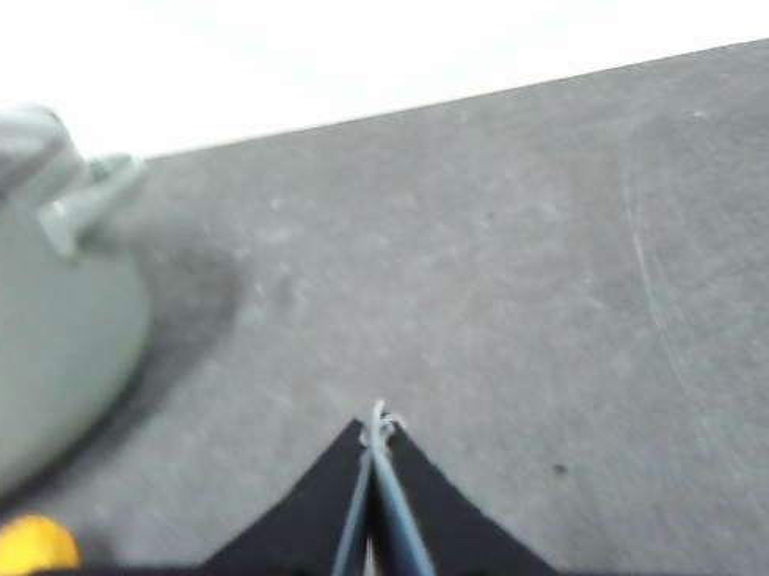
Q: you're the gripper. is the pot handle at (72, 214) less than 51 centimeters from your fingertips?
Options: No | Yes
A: Yes
